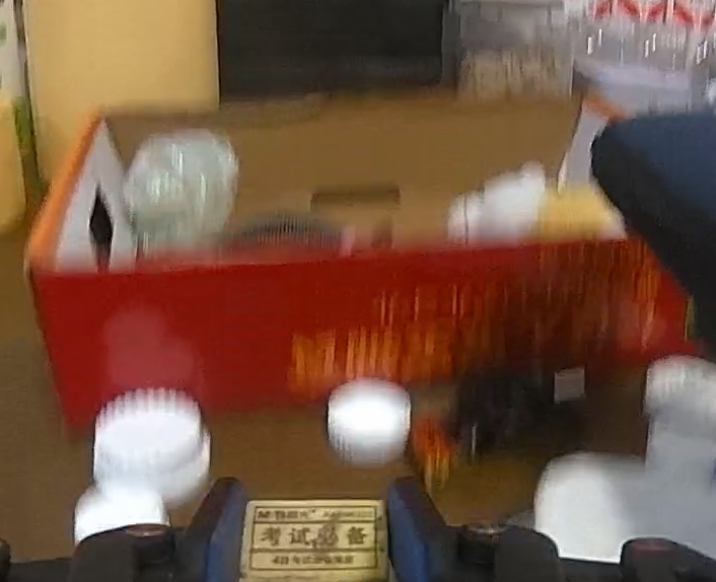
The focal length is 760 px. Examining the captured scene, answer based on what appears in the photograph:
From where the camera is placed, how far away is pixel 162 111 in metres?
0.437

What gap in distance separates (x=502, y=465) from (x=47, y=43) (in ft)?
1.305

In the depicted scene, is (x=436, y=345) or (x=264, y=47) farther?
(x=264, y=47)

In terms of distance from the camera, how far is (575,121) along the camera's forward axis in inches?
19.62

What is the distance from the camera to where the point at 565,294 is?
11.17 inches

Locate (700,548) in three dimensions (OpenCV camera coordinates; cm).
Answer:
(9.7, 7.2, 19.0)

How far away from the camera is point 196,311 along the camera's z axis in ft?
0.828

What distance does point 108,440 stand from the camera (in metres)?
0.240

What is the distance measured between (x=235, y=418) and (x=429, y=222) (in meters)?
0.221

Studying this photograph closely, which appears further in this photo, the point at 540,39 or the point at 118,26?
the point at 540,39

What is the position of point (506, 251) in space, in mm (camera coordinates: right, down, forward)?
(53, -14, 268)

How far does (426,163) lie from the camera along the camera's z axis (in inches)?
19.29

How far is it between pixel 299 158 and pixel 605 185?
0.995ft

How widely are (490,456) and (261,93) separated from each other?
0.447 metres

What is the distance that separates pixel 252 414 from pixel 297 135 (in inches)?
9.11

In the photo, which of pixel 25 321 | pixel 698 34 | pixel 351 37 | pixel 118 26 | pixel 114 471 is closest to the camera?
pixel 114 471

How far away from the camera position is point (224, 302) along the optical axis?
0.829 ft

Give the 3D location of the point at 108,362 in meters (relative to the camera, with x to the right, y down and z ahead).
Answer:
(-0.087, 0.025, 0.255)

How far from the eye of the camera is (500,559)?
9.7 centimetres

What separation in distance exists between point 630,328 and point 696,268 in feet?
0.446

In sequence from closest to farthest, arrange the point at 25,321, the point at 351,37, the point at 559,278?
the point at 559,278
the point at 25,321
the point at 351,37

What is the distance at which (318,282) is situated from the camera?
257mm

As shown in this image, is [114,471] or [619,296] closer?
[114,471]
